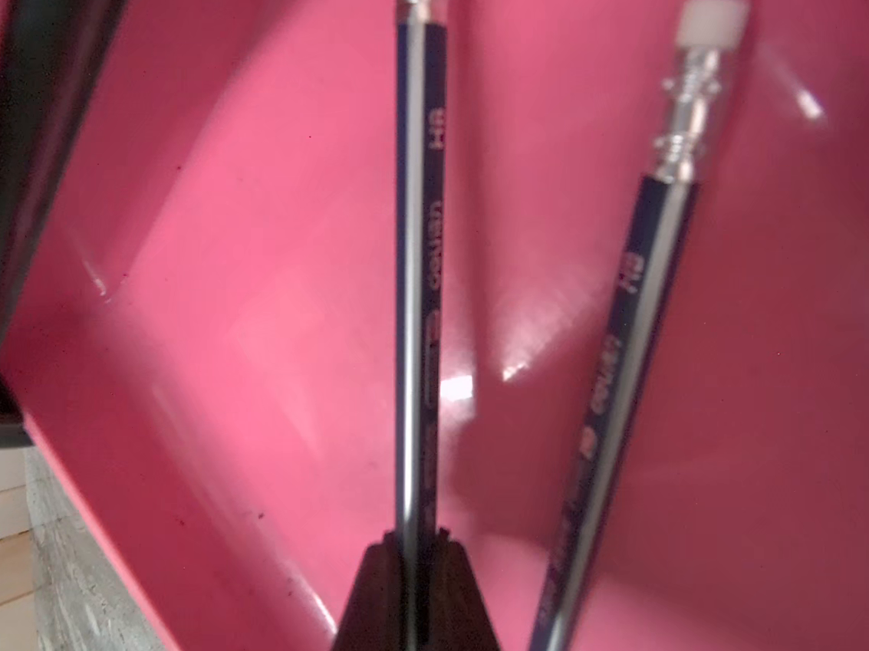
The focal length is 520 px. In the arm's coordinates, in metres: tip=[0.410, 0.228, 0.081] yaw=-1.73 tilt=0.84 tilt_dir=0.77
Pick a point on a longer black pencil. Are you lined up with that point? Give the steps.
Longer black pencil: at (417, 222)
Where the gripper would land if lowered straight down: (474, 538)
Gap right in the image ≈ 0.013 m, after correcting for the viewing angle (in raw pixels, the point is left of the landing spot)
Gap up in the image ≈ 0.058 m
Image right, in the arm's axes = (cos(yaw), sin(yaw)) = (cos(-1.73), sin(-1.73)) = (-0.159, -0.987)
Image up, in the arm's axes = (-sin(yaw), cos(yaw)) = (0.987, -0.159)
Move = gap right × image right + gap up × image up = 0.013 × (-0.159, -0.987) + 0.058 × (0.987, -0.159) = (0.055, -0.022) m
New position = tip + move = (0.410, 0.228) + (0.055, -0.022) = (0.465, 0.206) m
Length of the move = √(0.055² + (-0.022)²) = 0.059 m
Lined up (within 0.02 m)? 0.059 ≥ 0.02, so no
